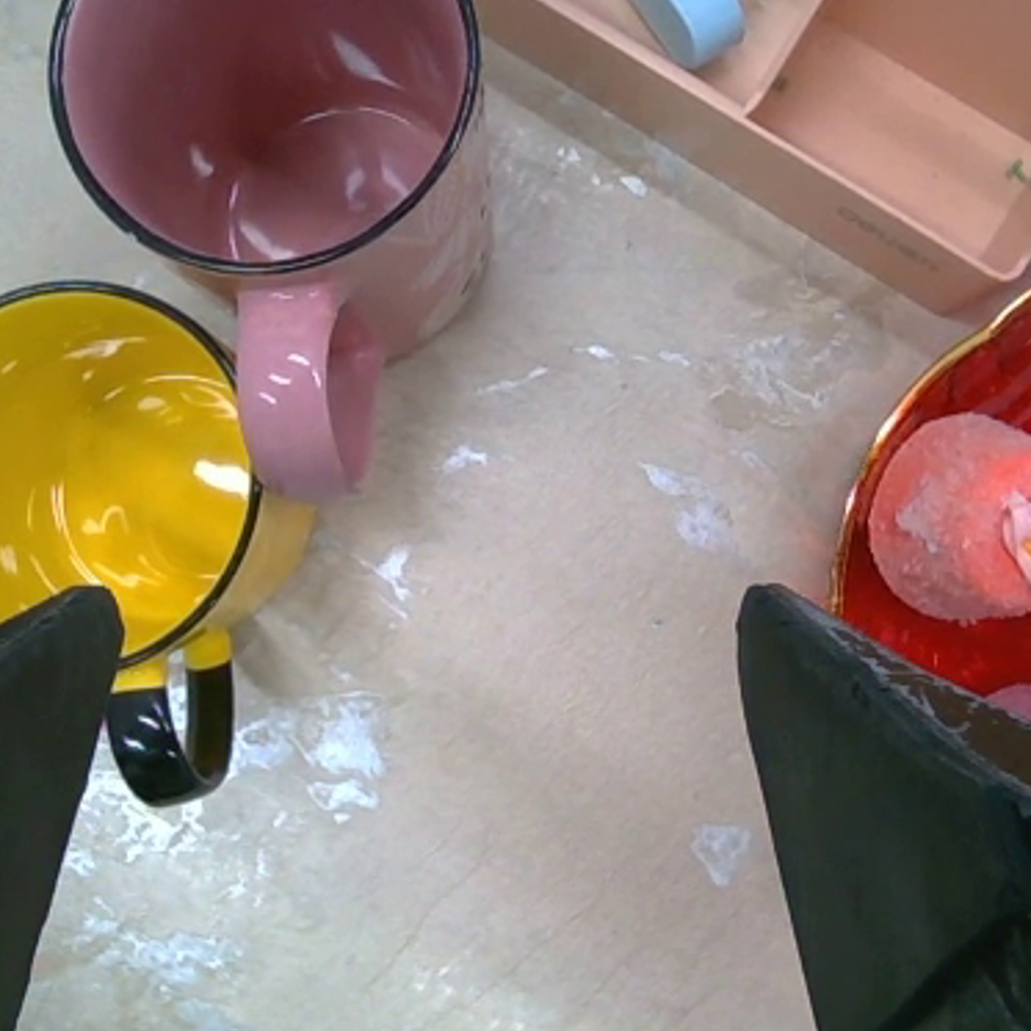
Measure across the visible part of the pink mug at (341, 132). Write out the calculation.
Real size ~ 7.5 cm
Opposite edges: (150, 250), (478, 50)
Size in the image = sqrt((478 - 150)**2 + (250 - 50)**2) = 384 px
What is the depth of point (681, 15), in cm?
28.1
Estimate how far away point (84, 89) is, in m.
0.220
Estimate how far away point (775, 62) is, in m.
0.282
